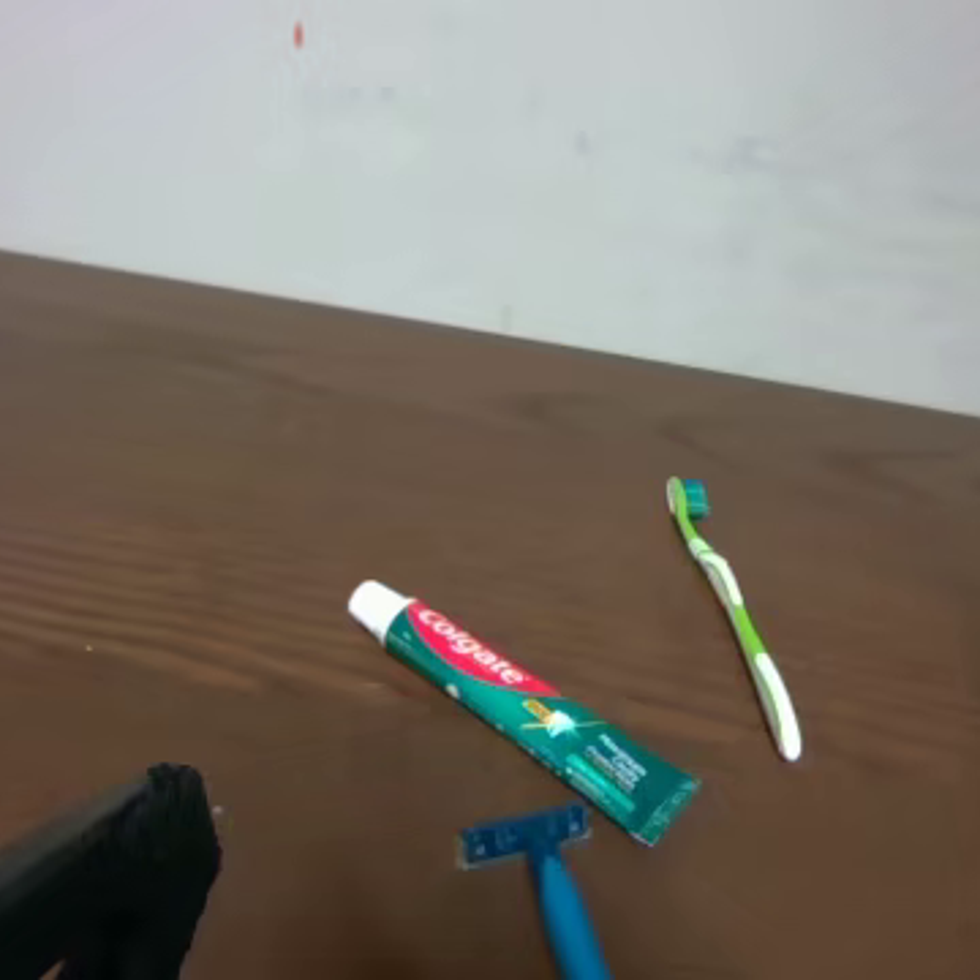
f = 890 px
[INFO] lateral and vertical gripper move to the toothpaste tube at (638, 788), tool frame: right 1 centimeter; down 14 centimeters
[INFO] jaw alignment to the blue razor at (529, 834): left 3 centimeters; down 15 centimeters
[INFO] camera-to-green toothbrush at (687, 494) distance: 45 centimeters
